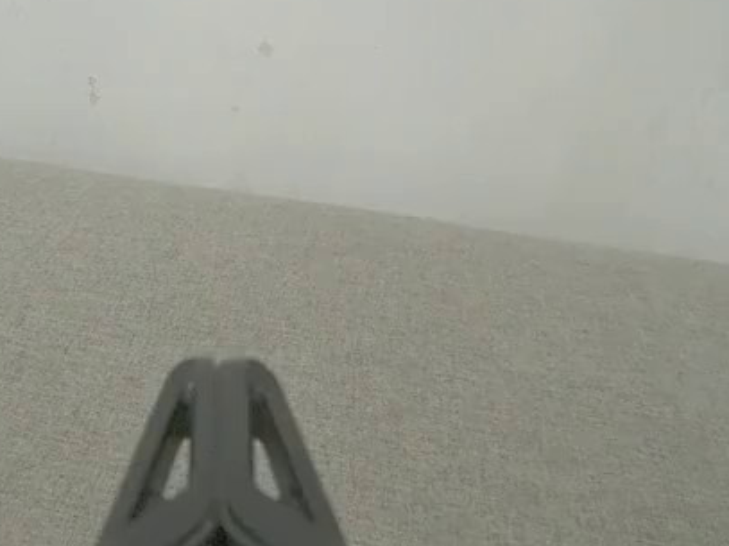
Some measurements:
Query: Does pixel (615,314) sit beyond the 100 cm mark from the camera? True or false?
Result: false
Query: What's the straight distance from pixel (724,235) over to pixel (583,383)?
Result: approx. 31.9 cm
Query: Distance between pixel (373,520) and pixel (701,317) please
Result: approx. 23.5 cm
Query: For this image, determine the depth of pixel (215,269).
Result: approx. 41.1 cm
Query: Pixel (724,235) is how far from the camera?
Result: approx. 65.6 cm
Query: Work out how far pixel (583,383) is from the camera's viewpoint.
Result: approx. 38.7 cm
